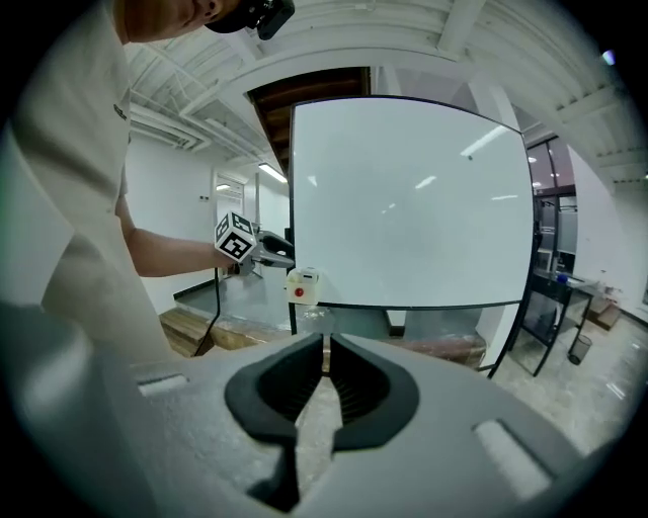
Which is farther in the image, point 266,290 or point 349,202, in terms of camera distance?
point 266,290

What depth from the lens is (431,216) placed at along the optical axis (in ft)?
1.619

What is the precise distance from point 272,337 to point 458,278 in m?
1.296

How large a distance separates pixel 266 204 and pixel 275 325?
348.6 cm

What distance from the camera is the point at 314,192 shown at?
0.561 m

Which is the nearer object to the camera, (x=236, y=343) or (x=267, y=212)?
(x=236, y=343)

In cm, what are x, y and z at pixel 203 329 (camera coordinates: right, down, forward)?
(-125.7, 73.8, 123.3)

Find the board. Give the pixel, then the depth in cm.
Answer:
(405,203), 50.6 cm

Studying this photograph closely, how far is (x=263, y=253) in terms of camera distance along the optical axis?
0.349 meters

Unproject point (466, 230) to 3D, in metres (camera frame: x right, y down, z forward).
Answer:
(0.553, -0.108, 0.471)

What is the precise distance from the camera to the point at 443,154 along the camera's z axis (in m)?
0.438

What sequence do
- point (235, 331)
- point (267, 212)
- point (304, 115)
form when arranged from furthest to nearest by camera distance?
point (267, 212), point (235, 331), point (304, 115)

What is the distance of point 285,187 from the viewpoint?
476.5cm

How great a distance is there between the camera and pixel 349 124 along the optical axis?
1.595 feet

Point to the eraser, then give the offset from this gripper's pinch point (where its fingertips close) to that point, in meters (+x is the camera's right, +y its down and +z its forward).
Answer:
(302, 286), offset (-0.074, 0.049, 0.414)

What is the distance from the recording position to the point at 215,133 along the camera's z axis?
4.877ft

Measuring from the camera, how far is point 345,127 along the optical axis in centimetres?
49.1

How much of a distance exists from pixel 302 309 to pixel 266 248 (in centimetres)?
139.2

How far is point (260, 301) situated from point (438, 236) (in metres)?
1.910
